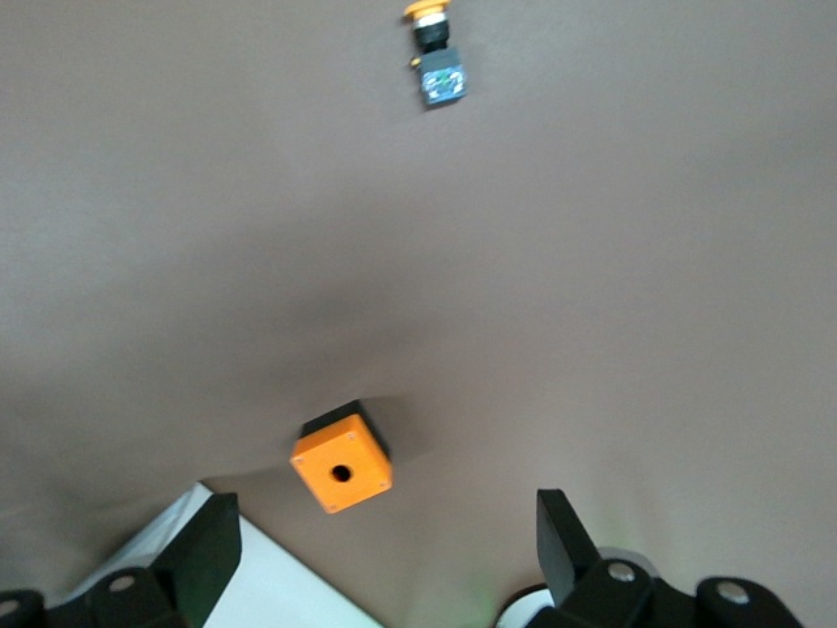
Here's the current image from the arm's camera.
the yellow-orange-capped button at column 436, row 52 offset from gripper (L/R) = right: 2.5 centimeters
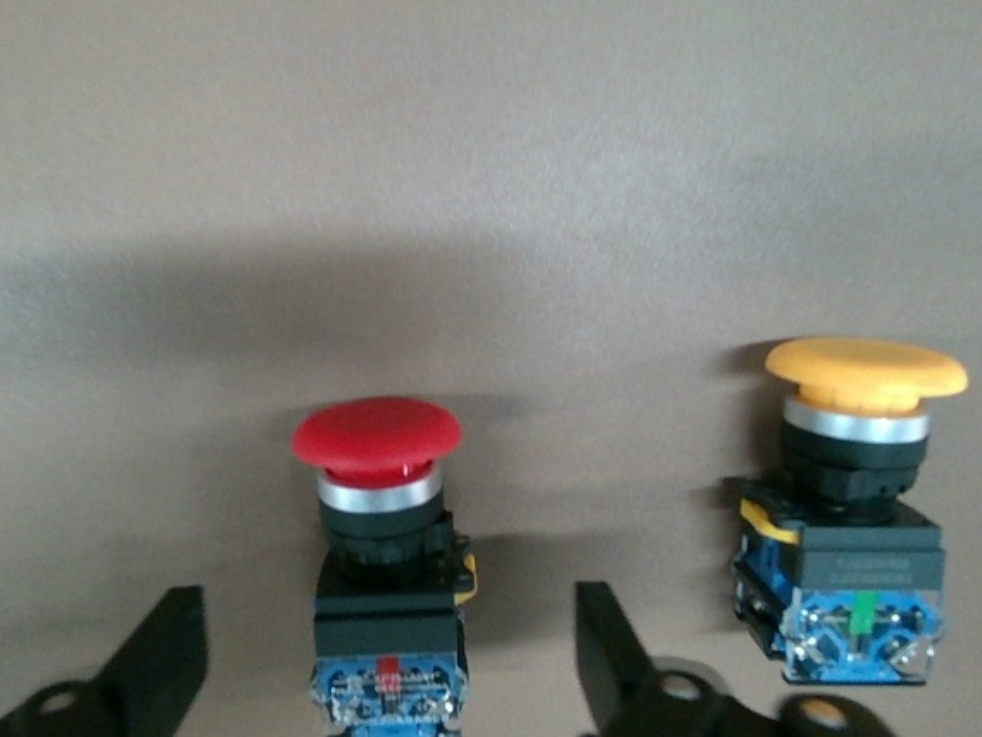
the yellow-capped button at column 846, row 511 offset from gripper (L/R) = right: 10.3 centimeters
